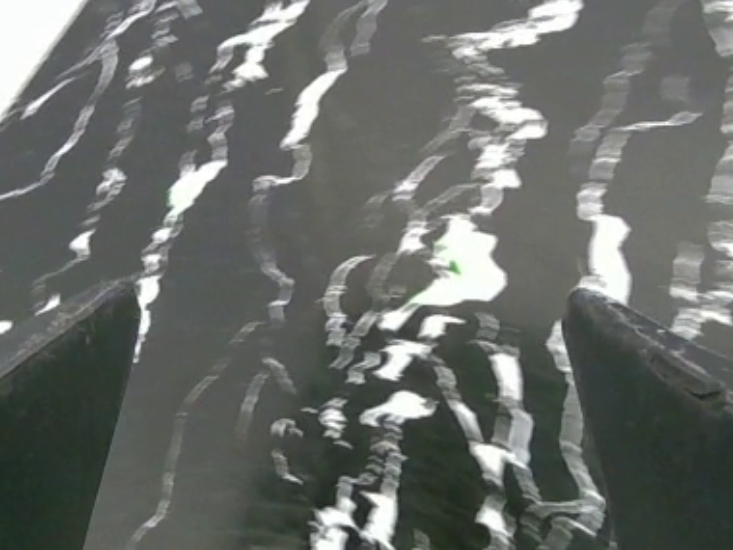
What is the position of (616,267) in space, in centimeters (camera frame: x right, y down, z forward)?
(9.7, -0.3, 29.3)

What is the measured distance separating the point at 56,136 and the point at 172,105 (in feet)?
0.186

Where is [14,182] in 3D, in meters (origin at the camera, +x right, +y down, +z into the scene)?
(-0.162, -0.043, 0.341)

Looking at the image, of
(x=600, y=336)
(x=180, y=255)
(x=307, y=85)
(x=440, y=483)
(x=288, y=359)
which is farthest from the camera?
(x=307, y=85)

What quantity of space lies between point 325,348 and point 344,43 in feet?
0.532

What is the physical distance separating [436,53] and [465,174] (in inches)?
2.92

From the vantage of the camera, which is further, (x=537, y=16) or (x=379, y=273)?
(x=537, y=16)

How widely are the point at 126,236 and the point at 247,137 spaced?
0.230 feet

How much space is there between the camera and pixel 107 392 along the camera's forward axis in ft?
0.440

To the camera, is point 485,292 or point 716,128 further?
point 716,128

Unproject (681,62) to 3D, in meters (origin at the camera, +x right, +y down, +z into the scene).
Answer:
(0.146, -0.098, 0.341)

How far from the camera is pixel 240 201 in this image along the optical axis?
325 mm

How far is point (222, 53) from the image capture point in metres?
0.370

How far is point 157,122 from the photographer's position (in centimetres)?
35.1

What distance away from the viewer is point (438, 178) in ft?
1.053

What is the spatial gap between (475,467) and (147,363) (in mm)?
128

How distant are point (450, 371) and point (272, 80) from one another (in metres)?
0.169

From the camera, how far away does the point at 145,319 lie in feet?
0.985

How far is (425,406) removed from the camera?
0.896 feet

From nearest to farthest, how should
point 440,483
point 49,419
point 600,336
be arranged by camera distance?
1. point 49,419
2. point 600,336
3. point 440,483

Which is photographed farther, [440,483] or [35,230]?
[35,230]

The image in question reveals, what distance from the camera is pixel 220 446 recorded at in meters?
0.273

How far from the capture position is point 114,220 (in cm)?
32.5
